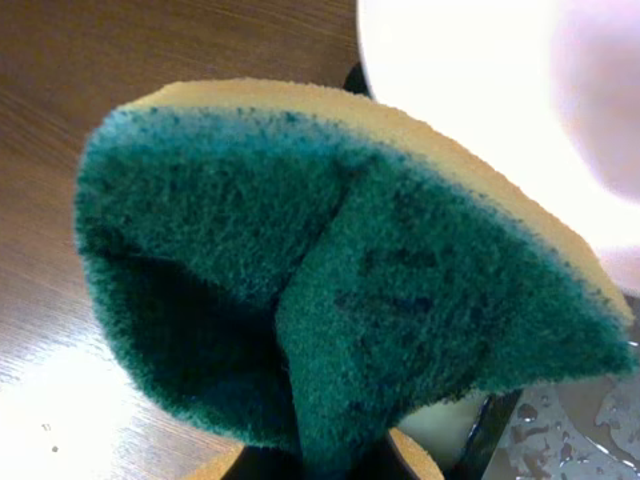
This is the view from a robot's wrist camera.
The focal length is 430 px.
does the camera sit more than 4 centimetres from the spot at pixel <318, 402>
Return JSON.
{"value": true}

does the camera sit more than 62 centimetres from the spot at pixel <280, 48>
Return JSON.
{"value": false}

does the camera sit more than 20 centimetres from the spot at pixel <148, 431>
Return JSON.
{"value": true}

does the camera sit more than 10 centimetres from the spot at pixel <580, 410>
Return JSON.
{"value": true}

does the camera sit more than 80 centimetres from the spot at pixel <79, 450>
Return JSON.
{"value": false}

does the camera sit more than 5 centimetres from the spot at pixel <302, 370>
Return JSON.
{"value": true}

